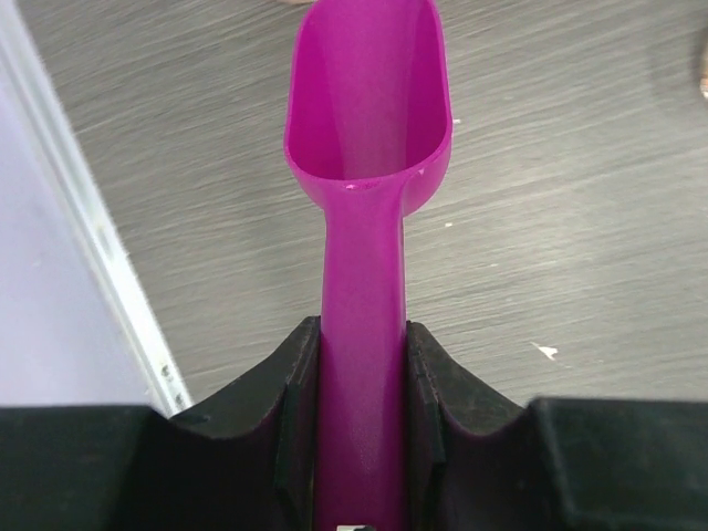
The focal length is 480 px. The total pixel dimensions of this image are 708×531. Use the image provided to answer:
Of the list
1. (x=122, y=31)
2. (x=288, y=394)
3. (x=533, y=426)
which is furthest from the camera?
(x=122, y=31)

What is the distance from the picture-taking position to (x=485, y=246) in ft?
1.152

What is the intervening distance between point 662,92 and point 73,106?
42.6 centimetres

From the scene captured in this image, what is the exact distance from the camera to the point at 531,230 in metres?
0.341

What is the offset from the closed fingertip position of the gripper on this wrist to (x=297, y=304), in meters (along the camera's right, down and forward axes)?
(-0.049, 0.014, 0.249)

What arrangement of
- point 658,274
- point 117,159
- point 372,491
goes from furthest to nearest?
point 117,159, point 658,274, point 372,491

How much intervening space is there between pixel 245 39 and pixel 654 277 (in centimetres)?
33.7

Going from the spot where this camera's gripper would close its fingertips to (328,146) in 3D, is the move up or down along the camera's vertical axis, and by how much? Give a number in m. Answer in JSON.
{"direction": "up", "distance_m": 0.060}

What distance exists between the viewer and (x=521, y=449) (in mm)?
40

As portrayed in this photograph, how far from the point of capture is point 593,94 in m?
0.305

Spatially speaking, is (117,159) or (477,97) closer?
(477,97)

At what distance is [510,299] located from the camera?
1.180ft

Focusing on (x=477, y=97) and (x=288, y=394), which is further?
(x=477, y=97)

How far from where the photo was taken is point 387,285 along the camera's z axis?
0.415 ft

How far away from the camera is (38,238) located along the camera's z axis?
437mm

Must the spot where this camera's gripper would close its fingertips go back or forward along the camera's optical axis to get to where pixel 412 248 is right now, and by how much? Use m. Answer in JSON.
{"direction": "forward", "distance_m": 0.214}

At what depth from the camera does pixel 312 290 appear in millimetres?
391

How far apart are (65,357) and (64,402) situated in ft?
0.128

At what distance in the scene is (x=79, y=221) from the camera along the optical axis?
43.9 cm

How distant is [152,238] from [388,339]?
337 mm

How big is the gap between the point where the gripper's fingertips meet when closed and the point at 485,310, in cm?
23.9

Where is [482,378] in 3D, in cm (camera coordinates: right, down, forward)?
(10.5, 9.2, 38.5)

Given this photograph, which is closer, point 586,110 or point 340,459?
point 340,459

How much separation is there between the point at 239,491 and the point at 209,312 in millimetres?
377

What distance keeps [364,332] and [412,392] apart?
0.085 feet

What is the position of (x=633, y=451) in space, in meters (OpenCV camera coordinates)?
(0.019, 0.013, 0.031)

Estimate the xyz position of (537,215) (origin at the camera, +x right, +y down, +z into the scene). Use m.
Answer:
(0.131, -0.036, 0.337)
